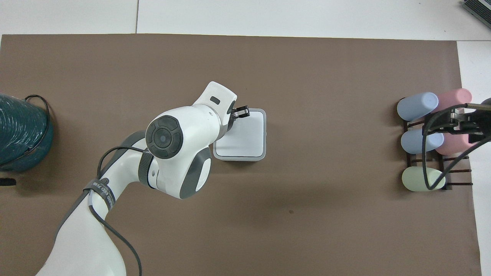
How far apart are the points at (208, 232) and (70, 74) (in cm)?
71.2
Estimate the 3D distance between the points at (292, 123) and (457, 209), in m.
0.600
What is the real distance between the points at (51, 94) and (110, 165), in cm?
61.2
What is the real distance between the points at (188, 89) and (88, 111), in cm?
34.3
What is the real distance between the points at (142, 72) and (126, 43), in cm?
12.7
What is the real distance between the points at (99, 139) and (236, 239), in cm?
55.4
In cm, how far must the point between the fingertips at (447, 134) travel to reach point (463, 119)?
10.8
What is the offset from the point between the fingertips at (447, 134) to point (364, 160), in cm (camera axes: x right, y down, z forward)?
-1.1, 8.1, 34.7
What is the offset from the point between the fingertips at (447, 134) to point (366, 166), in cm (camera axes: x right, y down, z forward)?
-0.5, 10.3, 34.2
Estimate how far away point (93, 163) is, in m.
0.856
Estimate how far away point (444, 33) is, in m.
0.942
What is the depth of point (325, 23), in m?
0.945
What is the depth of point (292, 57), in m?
0.925
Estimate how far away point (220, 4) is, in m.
0.953
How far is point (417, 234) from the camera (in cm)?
84.8
